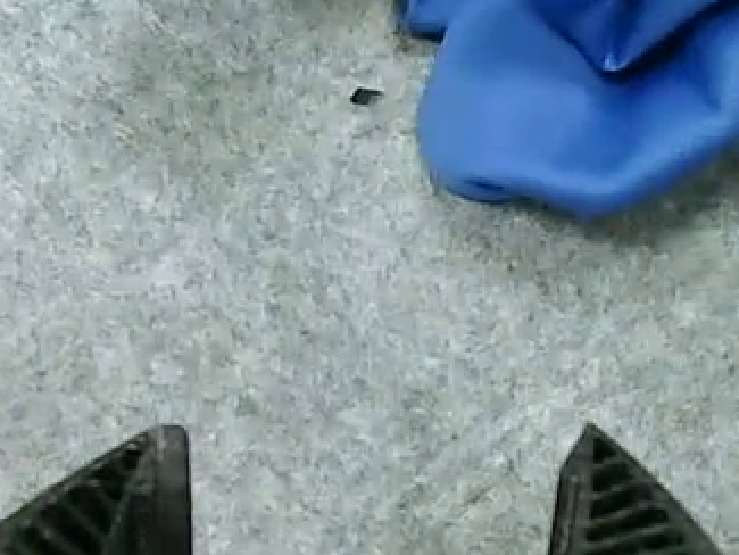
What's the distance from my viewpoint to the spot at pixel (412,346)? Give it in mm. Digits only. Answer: 211
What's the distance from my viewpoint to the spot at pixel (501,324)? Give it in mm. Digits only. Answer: 213
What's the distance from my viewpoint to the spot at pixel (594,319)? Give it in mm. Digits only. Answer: 214
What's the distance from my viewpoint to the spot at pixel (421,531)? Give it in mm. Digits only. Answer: 205
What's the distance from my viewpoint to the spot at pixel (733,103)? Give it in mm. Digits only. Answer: 191
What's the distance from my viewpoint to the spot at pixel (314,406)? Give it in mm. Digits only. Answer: 208
